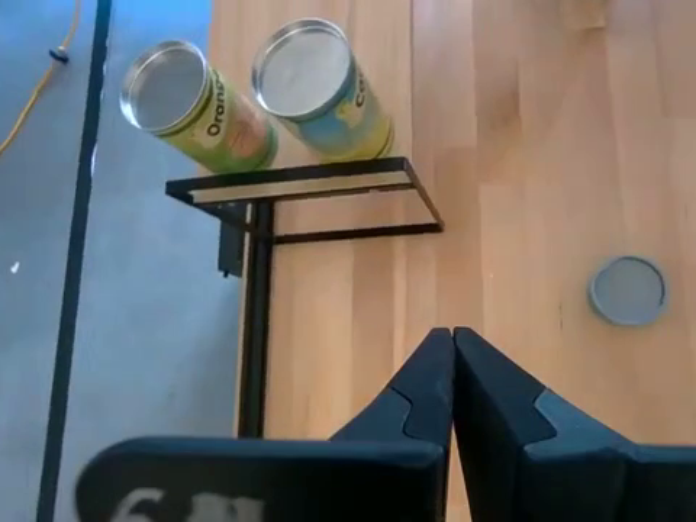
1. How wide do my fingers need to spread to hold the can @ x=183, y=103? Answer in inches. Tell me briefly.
The real-world width of the can @ x=183, y=103 is close to 2.3 in.
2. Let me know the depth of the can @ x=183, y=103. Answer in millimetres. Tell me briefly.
Seen from the camera, the can @ x=183, y=103 lies at a depth of 315 mm.
